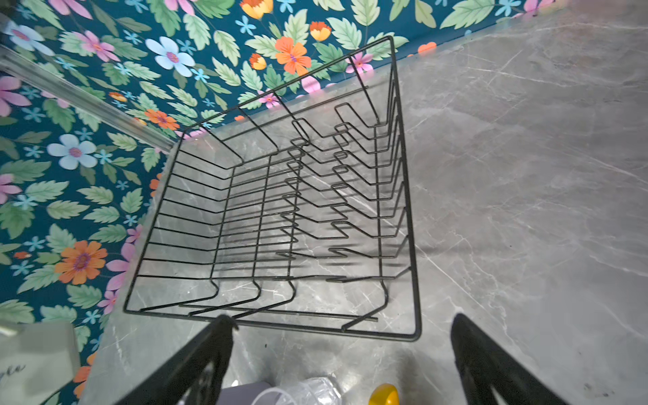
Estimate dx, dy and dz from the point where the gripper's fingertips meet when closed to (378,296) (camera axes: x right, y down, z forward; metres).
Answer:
(0.053, 0.077, 0.211)

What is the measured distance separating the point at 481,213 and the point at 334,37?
1.259 feet

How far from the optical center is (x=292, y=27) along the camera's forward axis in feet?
1.388

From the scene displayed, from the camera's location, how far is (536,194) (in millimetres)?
266

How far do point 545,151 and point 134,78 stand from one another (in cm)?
83.6

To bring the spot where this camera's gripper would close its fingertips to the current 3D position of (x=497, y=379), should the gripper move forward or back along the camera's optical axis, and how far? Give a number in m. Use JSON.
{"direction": "back", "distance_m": 0.028}

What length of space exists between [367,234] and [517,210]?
0.179m

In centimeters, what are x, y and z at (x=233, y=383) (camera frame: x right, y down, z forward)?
(-16.8, 28.0, 35.9)

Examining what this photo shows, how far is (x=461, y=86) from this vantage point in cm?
35.7

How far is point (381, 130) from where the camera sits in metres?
0.397

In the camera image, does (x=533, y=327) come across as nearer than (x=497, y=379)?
No

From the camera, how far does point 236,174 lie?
544mm

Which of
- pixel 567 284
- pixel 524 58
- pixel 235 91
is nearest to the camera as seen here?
pixel 567 284

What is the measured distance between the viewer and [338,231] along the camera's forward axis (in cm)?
33.2

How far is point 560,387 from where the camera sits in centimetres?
20.8

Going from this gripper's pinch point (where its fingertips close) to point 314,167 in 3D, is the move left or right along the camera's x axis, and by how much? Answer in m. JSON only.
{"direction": "left", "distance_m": 0.047}

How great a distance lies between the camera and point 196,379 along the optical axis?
0.074m

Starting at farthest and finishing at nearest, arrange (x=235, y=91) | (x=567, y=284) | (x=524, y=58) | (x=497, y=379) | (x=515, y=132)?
(x=235, y=91)
(x=524, y=58)
(x=515, y=132)
(x=567, y=284)
(x=497, y=379)

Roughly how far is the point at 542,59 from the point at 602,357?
0.338 metres

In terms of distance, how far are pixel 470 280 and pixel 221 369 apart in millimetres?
269

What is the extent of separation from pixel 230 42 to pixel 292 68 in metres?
0.128

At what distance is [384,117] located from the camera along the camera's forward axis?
402 mm

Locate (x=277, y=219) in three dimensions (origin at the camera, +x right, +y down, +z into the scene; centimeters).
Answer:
(-11.7, 4.3, 43.4)

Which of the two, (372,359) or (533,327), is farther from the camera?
(372,359)

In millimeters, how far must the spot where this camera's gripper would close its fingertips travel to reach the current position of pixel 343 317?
247

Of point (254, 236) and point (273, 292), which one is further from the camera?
point (254, 236)

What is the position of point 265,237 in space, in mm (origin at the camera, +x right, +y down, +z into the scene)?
(-141, 75, 433)
